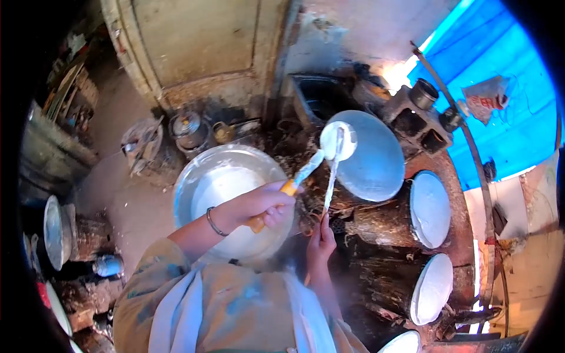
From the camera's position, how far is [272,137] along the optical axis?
1336mm

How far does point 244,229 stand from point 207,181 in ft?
0.907

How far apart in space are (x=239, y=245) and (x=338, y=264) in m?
0.845

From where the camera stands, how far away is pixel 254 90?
1.043 m

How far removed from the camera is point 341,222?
3.652 feet

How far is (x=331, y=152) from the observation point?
0.421 metres

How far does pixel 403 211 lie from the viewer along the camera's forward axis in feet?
2.208

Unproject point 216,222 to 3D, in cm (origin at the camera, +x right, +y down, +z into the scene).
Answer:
(-13.9, 6.1, 29.6)

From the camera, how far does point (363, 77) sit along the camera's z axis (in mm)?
932

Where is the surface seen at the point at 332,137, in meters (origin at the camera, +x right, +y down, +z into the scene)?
(0.091, -0.123, 0.421)

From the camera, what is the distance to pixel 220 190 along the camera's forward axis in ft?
2.575

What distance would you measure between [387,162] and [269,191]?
1.660 ft

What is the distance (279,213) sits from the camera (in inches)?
12.24

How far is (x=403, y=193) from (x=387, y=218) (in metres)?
0.157

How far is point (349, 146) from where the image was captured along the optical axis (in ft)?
1.445

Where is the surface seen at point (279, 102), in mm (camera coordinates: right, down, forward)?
(-115, -626, 1212)

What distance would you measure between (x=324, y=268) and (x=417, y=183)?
0.574 metres

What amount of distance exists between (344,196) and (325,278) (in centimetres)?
31.3
